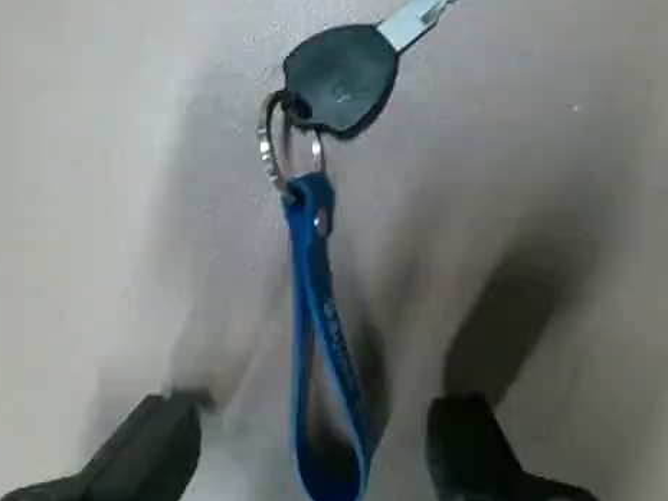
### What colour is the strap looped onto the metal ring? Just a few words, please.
Blue

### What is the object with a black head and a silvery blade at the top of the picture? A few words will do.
A key

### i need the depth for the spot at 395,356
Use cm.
16.7

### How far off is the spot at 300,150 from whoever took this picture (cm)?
15.7

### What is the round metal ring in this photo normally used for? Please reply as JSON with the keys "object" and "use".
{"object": "metal ring", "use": "holding keys together or attaching them to a fob"}

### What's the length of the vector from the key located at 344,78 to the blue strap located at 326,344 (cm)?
7.1

